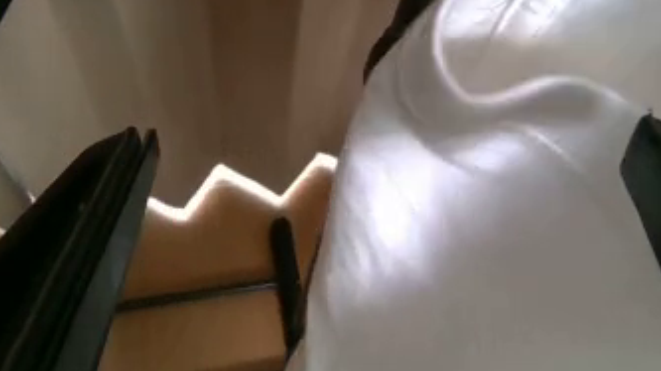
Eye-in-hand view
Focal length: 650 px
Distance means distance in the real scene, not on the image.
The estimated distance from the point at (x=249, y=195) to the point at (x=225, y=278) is 7.1 inches.
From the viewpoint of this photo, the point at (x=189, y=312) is 45.4 inches away.
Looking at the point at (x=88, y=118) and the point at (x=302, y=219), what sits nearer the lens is the point at (x=88, y=118).
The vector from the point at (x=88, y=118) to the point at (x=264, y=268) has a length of 18.0 inches.
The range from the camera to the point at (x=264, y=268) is 47.7 inches.
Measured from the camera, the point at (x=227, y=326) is 45.3 inches away.
